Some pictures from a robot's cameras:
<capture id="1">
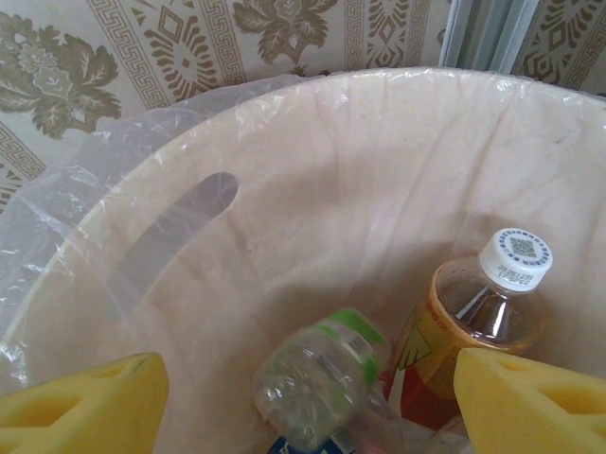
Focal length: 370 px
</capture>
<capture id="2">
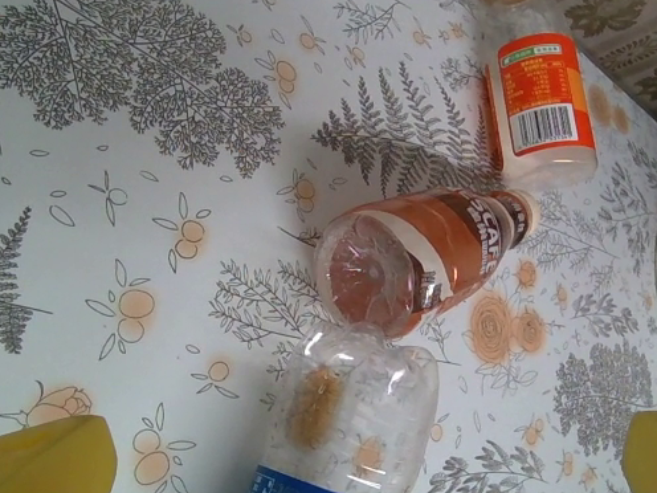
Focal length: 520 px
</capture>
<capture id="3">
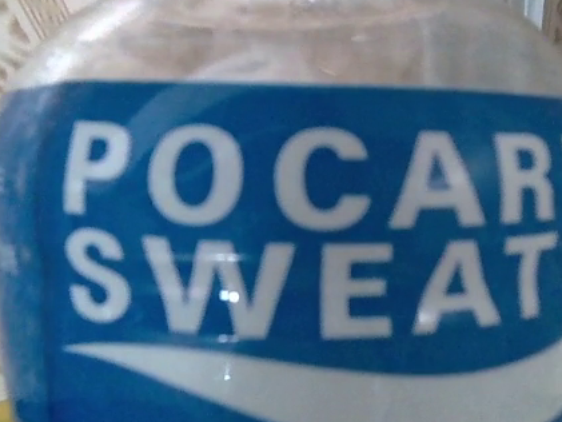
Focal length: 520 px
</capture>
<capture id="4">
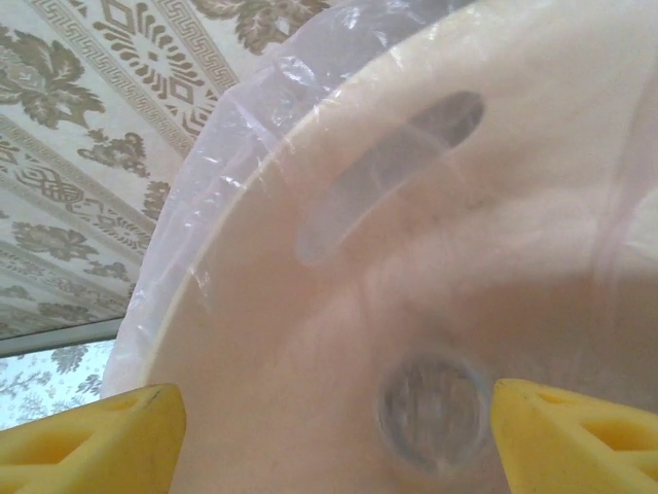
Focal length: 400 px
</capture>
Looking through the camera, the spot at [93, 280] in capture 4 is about 43 centimeters away.
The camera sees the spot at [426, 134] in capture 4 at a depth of 14 centimeters.
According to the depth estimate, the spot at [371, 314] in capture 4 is 20 centimeters from the camera.
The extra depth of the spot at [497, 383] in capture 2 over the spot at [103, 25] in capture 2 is 10 centimeters.
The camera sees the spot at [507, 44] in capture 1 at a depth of 27 centimeters.
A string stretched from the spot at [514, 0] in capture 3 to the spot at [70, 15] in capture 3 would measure 19 centimeters.
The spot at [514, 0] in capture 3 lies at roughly 24 centimeters from the camera.
